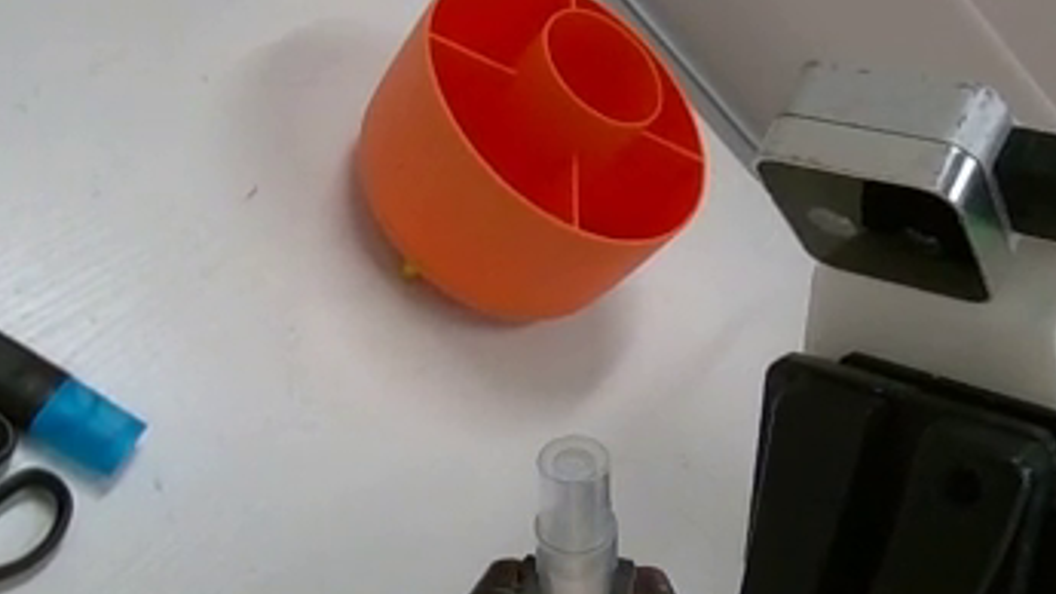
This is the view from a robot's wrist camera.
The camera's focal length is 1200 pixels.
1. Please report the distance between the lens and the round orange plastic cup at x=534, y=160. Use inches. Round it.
21 inches from the camera.
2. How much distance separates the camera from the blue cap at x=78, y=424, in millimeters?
The blue cap at x=78, y=424 sits about 424 millimeters away.
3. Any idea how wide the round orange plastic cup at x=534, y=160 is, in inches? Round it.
I'd estimate 6 inches.
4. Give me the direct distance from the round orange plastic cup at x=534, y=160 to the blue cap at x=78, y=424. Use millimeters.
About 218 millimeters, straight-line.
